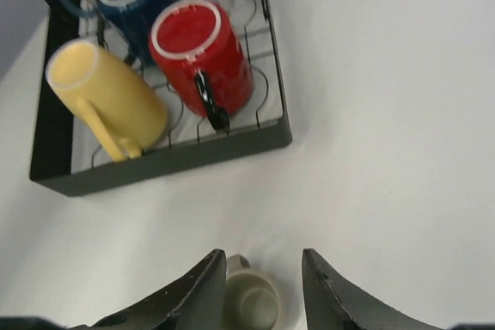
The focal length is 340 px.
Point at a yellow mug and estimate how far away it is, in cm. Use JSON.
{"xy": [109, 90], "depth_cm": 32.0}
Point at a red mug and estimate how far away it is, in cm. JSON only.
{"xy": [204, 56], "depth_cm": 30.8}
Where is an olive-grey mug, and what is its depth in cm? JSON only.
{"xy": [250, 304], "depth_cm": 33.2}
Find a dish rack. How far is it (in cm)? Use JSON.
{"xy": [169, 158], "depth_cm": 35.0}
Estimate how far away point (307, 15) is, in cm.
43.0
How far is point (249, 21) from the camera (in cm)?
43.2
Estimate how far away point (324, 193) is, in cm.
35.6
